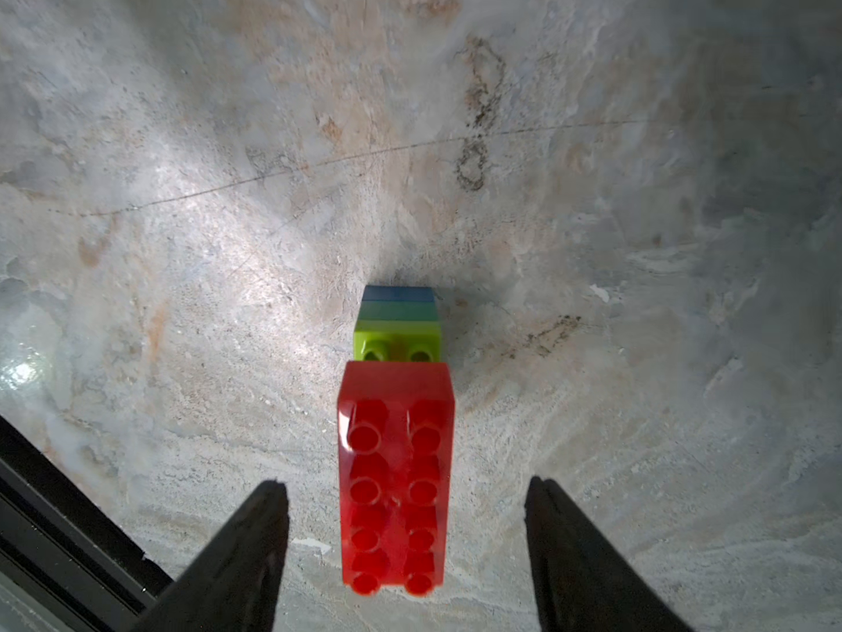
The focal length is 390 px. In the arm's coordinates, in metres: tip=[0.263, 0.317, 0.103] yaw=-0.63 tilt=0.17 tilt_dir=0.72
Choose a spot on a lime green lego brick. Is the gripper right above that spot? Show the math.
Lime green lego brick: pixel (387, 339)
Where the gripper would land: (395, 435)
Gap right in the picture ≈ -0.002 m
Gap up in the picture ≈ 0.013 m
Picture right, in the arm's axes = (cos(yaw), sin(yaw)) = (cos(-0.63), sin(-0.63)) = (0.808, -0.589)
Picture up, in the arm's axes = (-sin(yaw), cos(yaw)) = (0.589, 0.808)
Move = gap right · picture right + gap up · picture up = -0.002 · (0.808, -0.589) + 0.013 · (0.589, 0.808) = (0.006, 0.012) m
New position = tip + move = (0.263, 0.317) + (0.006, 0.012) = (0.269, 0.329) m
Distance to move = √(0.006² + 0.012²) = 0.013 m
Lined up (within 0.02 m)? 0.013 < 0.02, so yes
